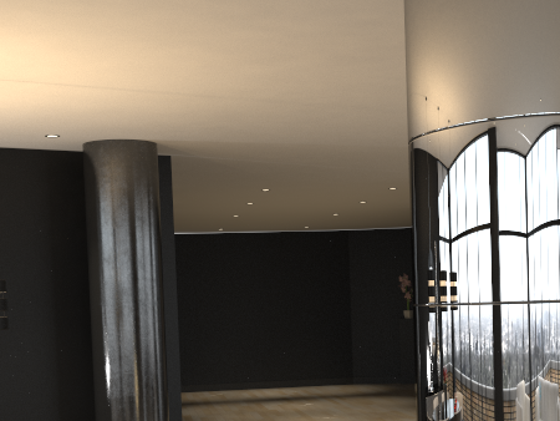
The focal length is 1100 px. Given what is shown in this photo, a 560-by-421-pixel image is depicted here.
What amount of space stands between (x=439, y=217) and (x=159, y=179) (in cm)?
556

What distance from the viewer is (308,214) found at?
1584 cm

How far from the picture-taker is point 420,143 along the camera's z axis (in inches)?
154

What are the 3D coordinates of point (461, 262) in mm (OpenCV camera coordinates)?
(606, 171, 3667)

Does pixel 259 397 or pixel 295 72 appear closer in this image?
pixel 295 72

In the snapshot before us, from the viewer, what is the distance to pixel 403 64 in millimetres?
5908

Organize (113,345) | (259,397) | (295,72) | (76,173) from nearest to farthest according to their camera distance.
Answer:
(295,72) < (113,345) < (76,173) < (259,397)

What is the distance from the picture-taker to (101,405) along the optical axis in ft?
26.8

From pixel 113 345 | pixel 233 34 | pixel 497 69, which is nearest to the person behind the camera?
pixel 497 69

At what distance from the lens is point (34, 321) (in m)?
8.49

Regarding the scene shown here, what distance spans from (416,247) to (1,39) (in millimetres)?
2310

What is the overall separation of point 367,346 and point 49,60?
14.3 metres

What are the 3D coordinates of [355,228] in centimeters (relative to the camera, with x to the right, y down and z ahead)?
(131, 32, 1919)

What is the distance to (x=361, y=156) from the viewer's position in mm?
9580

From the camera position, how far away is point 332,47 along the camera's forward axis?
217 inches

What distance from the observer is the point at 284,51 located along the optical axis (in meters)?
5.56

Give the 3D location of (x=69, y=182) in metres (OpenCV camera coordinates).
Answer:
(-1.63, -0.20, 8.74)

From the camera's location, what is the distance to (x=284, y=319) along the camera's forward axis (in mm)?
19250

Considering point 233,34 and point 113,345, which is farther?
point 113,345

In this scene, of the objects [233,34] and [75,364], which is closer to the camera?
[233,34]

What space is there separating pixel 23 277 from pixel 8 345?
20.9 inches

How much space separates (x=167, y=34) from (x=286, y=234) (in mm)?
14288

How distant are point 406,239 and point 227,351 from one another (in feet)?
12.2
